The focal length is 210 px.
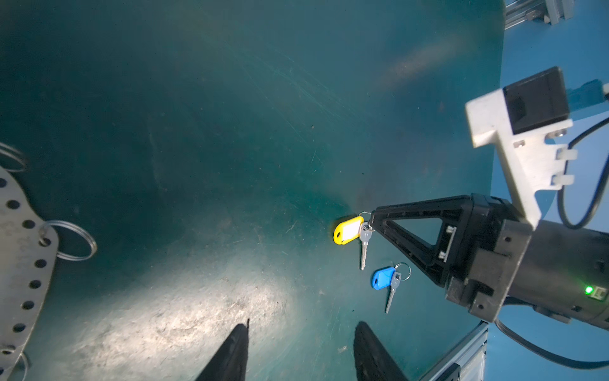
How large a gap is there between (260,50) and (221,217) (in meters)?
0.119

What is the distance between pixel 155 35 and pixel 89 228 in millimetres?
107

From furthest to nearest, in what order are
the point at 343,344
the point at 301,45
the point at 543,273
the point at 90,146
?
the point at 343,344, the point at 301,45, the point at 543,273, the point at 90,146

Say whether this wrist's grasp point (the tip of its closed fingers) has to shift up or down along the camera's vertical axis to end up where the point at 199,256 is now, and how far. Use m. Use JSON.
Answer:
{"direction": "up", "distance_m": 0.023}

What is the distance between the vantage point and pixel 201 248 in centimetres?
14.5

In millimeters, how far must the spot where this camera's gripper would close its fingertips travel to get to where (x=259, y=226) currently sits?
90

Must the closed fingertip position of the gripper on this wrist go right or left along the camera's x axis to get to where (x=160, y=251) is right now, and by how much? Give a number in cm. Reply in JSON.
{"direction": "left", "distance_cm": 8.5}

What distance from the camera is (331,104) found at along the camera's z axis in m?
0.203

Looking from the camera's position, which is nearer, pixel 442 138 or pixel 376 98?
pixel 376 98

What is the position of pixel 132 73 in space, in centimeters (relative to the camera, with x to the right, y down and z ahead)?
(-9.3, -7.2, 11.8)

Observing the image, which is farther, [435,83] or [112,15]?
[435,83]

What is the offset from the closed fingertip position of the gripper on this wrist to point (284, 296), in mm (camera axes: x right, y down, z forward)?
(-13, 17, 92)

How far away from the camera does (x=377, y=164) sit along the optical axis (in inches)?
9.88

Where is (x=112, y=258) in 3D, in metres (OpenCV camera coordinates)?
(-0.104, 0.024, 0.119)

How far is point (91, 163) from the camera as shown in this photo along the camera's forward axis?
111mm

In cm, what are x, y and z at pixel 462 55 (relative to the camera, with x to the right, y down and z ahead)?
(27.8, -24.9, 36.4)

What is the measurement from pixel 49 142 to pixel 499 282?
0.251 metres

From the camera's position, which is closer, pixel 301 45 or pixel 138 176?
pixel 138 176

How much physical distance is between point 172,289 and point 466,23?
1.794 ft

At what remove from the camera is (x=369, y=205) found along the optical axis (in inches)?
9.73

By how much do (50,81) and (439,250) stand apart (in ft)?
0.828

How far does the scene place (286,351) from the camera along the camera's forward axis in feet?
0.634

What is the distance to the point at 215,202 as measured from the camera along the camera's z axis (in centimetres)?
14.8

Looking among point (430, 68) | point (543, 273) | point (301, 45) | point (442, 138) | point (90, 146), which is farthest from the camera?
point (442, 138)

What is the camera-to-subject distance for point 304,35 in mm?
180

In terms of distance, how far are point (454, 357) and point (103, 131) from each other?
624 millimetres

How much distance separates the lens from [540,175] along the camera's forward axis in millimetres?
130
